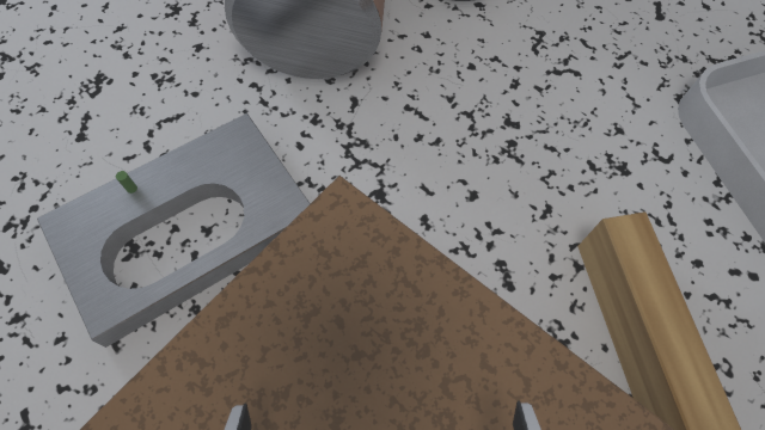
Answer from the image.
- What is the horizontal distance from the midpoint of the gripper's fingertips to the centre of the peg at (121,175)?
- 0.15m
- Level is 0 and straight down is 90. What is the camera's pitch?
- 64 degrees
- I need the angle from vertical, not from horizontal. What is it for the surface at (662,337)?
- 90 degrees
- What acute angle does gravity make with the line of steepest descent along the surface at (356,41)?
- 0 degrees
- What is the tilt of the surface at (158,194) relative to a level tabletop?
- 0 degrees
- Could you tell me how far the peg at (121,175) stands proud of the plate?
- 0.01m
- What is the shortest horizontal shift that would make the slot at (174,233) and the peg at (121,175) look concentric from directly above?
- 0.03m
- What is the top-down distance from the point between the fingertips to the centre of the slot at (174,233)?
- 0.12m
